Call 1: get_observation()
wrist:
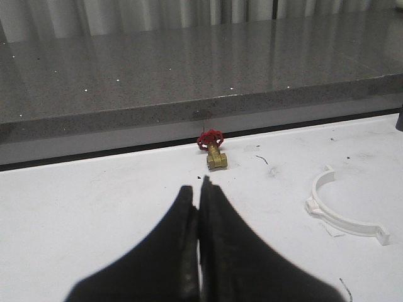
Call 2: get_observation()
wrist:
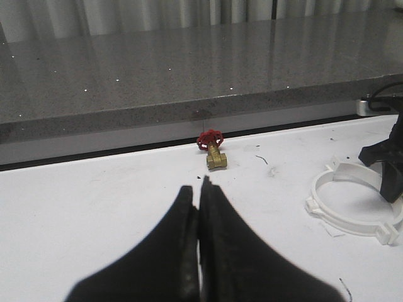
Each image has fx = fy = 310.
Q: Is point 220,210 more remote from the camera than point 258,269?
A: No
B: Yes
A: B
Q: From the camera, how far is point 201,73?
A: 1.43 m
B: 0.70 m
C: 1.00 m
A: B
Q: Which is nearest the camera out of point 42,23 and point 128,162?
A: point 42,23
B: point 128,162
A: B
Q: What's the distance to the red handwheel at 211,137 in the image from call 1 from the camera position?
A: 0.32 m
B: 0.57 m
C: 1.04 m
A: B
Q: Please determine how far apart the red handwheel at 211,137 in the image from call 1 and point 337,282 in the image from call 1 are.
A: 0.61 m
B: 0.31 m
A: B
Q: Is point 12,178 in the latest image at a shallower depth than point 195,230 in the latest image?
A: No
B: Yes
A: A
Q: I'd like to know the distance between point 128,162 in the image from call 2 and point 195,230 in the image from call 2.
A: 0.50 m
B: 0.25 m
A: A
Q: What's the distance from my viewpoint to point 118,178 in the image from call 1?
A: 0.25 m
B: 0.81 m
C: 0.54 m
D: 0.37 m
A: C
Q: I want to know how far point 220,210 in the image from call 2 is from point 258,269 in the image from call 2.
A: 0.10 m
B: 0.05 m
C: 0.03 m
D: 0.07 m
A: C
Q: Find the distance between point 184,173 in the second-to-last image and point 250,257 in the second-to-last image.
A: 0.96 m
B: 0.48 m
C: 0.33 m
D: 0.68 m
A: B
